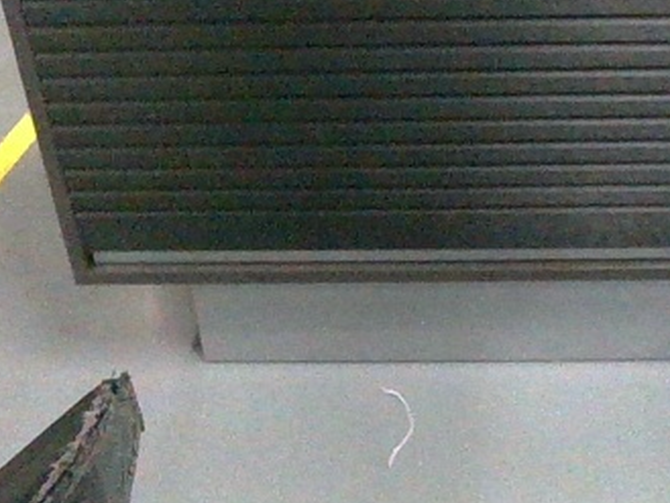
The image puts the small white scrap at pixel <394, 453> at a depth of 86.0 cm.
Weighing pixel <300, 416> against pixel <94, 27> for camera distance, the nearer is pixel <94, 27>.
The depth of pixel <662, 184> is 70.6 cm.
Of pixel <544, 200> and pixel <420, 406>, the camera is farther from pixel <420, 406>.
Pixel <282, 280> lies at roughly 84.4 cm from the camera.
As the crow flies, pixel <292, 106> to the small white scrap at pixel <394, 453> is 38.7 cm.
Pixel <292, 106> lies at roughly 68.5 cm from the camera.
